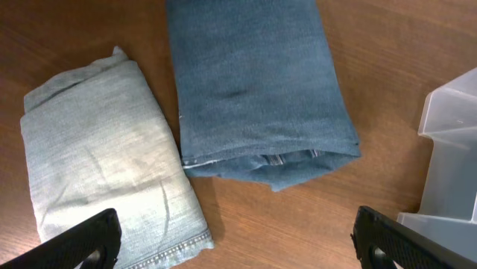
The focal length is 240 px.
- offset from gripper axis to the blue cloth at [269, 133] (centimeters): right: 3.2; down: 3.6
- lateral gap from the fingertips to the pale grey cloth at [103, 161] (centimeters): left: 14.9
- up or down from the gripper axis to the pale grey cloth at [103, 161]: down
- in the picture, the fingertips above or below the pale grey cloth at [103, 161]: below
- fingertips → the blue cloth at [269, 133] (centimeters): 16.3
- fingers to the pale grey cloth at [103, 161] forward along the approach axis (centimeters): 15.4
